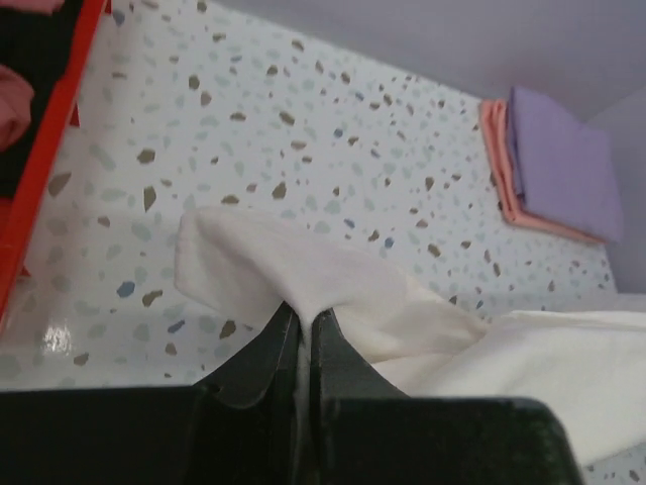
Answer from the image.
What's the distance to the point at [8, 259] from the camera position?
About 24.5 cm from the camera.
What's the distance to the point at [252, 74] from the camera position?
About 48.2 cm from the camera.
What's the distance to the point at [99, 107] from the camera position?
About 38.3 cm from the camera.
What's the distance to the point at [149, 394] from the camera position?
About 3.4 cm from the camera.
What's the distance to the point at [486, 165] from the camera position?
About 63.0 cm from the camera.
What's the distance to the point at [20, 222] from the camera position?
About 25.6 cm from the camera.
